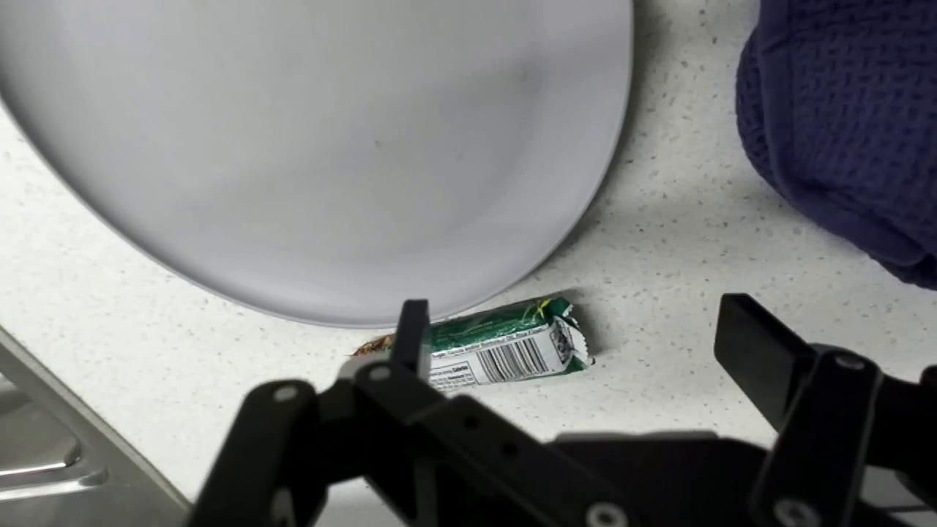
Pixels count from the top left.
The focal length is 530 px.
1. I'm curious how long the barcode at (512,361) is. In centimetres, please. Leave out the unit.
3.1
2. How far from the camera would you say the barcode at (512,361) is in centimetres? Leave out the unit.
27.5
